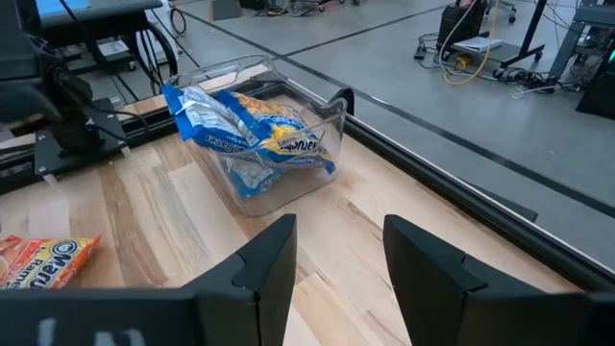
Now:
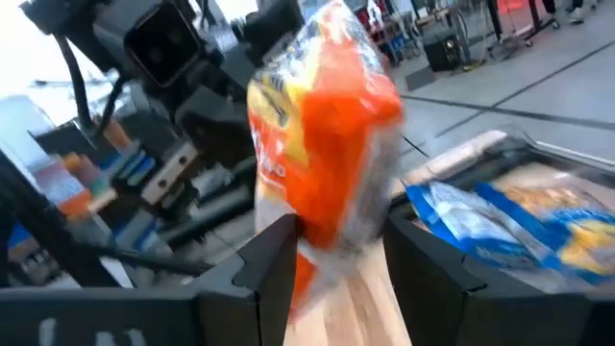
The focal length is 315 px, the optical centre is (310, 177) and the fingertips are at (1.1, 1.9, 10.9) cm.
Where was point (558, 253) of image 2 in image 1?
[261, 141]
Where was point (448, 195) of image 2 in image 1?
[197, 96]
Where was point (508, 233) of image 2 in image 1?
[236, 129]
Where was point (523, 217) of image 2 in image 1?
[246, 117]
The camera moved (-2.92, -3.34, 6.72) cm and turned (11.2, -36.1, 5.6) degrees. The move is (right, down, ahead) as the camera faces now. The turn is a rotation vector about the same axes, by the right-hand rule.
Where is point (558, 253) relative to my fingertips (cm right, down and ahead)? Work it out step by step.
Same point in image 1: (261, 141)
Lens distortion: small
Without the rotation = (261, 141) rotated by (-11.2, 36.1, -5.6) degrees = (472, 199)
Disparity in x = 472 - 558 = -86 px
Pixels from centre = 472 - 310 = 162 px
Depth = (focal length · move right - pixels from centre · move ahead) / disparity = (315 · (-2.92) - 162 · 6.72) / (-86) = (-919.8 - 1088.64) / (-86) = -2008.44 / (-86) = 23.4 cm
Right of the camera ≈ 18.7 cm
Down from the camera ≈ 5.7 cm
Offset = (right, down, depth) - fingertips = (18.7, 5.7, 23.4) - (1.1, 1.9, 10.9) = (17.6, 3.8, 12.5) cm
If I closed now, would that point be between the fingertips? no
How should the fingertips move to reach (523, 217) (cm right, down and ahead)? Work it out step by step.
Same point in image 1: (246, 117)
Lens distortion: small
Without the rotation = (246, 117) rotated by (-11.2, 36.1, -5.6) degrees = (451, 176)
Disparity in x = 451 - 523 = -72 px
Pixels from centre = 451 - 310 = 141 px
Depth = (focal length · move right - pixels from centre · move ahead) / disparity = (315 · (-2.92) - 141 · 6.72) / (-72) = (-919.8 - 947.52) / (-72) = -1867.32 / (-72) = 25.9 cm
Right of the camera ≈ 17.7 cm
Down from the camera ≈ 3.4 cm
Offset = (right, down, depth) - fingertips = (17.7, 3.4, 25.9) - (1.1, 1.9, 10.9) = (16.6, 1.5, 15.0) cm
If I closed now, would that point be between the fingertips? no
